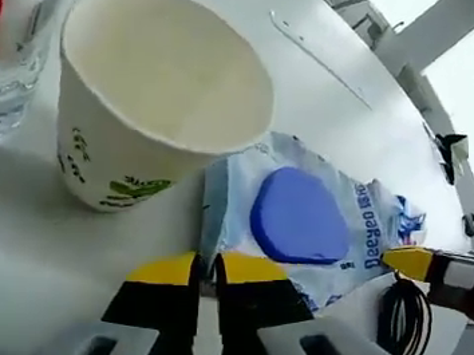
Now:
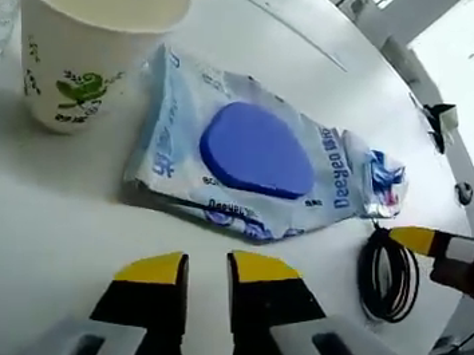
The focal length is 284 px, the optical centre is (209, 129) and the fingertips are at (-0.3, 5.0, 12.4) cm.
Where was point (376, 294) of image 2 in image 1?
[391, 341]
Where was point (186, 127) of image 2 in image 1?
[238, 202]
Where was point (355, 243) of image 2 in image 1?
[378, 296]
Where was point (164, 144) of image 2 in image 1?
[219, 228]
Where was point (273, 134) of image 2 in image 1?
[315, 198]
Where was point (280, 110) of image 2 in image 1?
[321, 170]
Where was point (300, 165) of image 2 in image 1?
[337, 228]
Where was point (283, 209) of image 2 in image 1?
[323, 277]
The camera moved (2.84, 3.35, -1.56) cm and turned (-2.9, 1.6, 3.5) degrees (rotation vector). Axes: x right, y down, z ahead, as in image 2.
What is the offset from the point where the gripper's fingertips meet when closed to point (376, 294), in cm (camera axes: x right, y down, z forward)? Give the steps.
In image 1: (391, 341)
Lens distortion: too large to triangulate
Depth by eye ≈ 20.2 cm
Right of the camera ≈ 16.0 cm
Down from the camera ≈ 15.8 cm
Offset = (right, down, depth) - fingertips = (16.0, 15.8, 20.2) - (-0.3, 5.0, 12.4) = (16.3, 10.8, 7.8) cm
Between the fingers? no
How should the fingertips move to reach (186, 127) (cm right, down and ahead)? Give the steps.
In image 1: (238, 202)
Lens distortion: small
Corrected for the turn = (238, 202) rotated by (2.9, -1.6, -3.5) degrees = (234, 185)
Parallax in y = 185 - 127 = 58 px
Pixels from centre = 185 - 129 = 56 px
Depth = (focal length × move down - pixels from centre × move ahead) / parallax = (284 × 3.35 - 56 × (-1.56)) / 58 = (951.4 - (-87.36)) / 58 = 1038.76 / 58 = 17.9 cm
Right of the camera = (x - centre x) × depth / focal length = (186 - 209) × 17.9 / 284 = -1.4 cm
Down from the camera = (y - centre y) × depth / focal length = (127 - 129) × 17.9 / 284 = -0.1 cm
Offset = (right, down, depth) - fingertips = (-1.4, -0.1, 17.9) - (-0.3, 5.0, 12.4) = (-1.1, -5.1, 5.5) cm
Between the fingers? no
